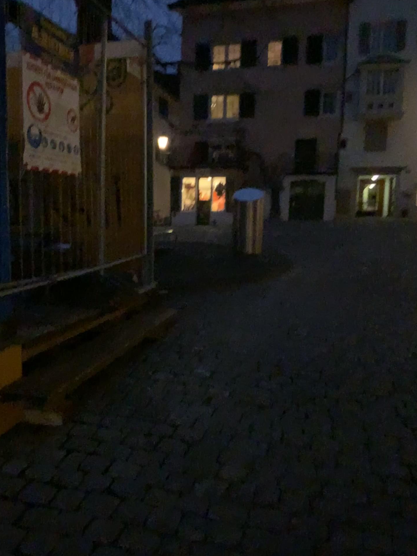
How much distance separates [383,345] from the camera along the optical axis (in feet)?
13.0

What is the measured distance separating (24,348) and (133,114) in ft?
7.63

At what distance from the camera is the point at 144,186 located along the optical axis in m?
4.35

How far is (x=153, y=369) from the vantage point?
327 cm

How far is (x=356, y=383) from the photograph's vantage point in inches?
127

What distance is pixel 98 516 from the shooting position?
1851 millimetres

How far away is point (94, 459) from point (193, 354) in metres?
1.48

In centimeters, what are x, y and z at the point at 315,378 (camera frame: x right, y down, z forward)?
(74, 70, 326)

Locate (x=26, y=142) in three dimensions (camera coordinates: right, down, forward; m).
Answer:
(-1.00, -0.74, 2.55)

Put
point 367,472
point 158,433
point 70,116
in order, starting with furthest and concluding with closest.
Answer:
point 70,116, point 158,433, point 367,472

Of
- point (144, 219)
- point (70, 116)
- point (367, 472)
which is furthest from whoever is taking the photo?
point (144, 219)

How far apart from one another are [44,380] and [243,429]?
109 centimetres

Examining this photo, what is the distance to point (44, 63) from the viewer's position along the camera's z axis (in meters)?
2.63

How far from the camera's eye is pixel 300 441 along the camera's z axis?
2456mm

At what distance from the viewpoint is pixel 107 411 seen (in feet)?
8.69

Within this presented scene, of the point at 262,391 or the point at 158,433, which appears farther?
the point at 262,391

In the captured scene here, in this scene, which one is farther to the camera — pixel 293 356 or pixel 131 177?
pixel 131 177

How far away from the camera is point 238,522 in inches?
73.3

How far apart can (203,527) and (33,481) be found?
2.53ft

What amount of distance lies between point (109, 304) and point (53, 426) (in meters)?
1.14

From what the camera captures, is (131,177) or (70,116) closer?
(70,116)

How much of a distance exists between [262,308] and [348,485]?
111 inches

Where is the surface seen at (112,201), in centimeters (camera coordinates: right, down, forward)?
(-76, -60, 365)
